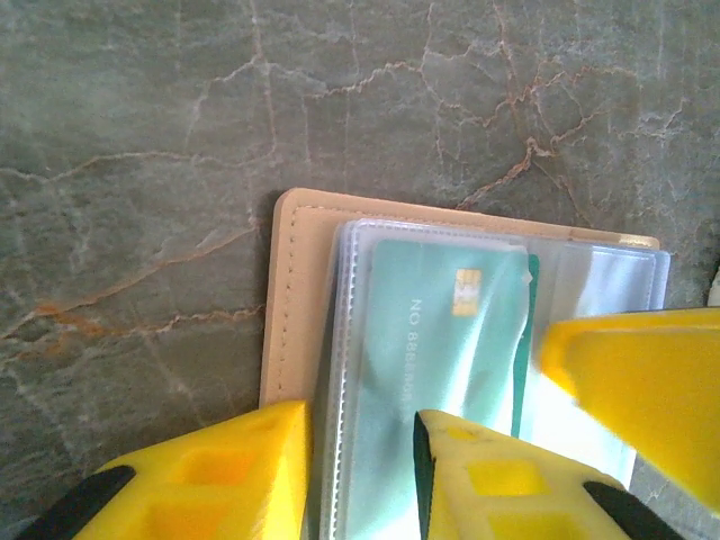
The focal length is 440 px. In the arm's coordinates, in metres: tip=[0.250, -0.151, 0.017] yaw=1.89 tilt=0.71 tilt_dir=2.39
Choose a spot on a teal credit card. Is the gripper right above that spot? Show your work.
Teal credit card: at (451, 326)
Spot straight below the gripper: (360, 434)
Offset right in the image ≈ 0.023 m
Offset up in the image ≈ 0.020 m
Image right, in the arm's axes = (cos(yaw), sin(yaw)) = (cos(1.89), sin(1.89)) = (-0.314, 0.949)
Image up, in the arm's axes = (-sin(yaw), cos(yaw)) = (-0.949, -0.314)
Move = offset right × image right + offset up × image up = 0.023 × (-0.314, 0.949) + 0.020 × (-0.949, -0.314) = (-0.026, 0.016) m
Target = tip + move = (0.250, -0.151) + (-0.026, 0.016) = (0.224, -0.135) m
Length of the move = √((-0.026)² + 0.016²) = 0.031 m
Lined up (within 0.02 m)? 0.031 ≥ 0.02, so no
